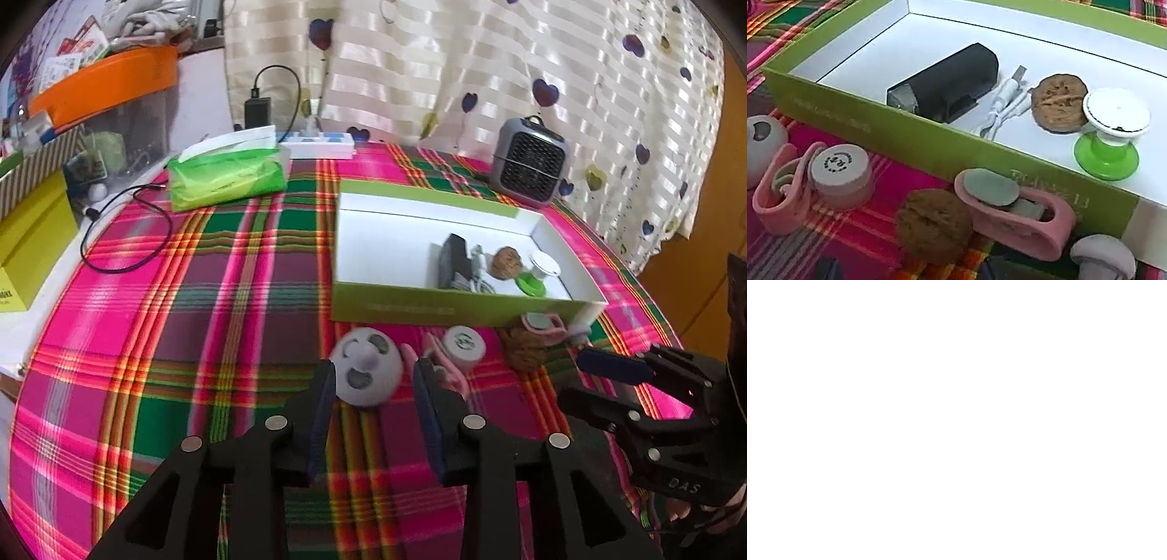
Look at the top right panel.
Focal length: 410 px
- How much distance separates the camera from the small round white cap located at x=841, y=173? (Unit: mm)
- ~176 millimetres
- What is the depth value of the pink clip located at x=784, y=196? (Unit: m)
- ~0.186 metres
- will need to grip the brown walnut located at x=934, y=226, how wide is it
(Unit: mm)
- ~30 millimetres
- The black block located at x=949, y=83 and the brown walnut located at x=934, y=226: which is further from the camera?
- the black block
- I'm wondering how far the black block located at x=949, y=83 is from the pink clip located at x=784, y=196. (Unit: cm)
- ~9.8 centimetres
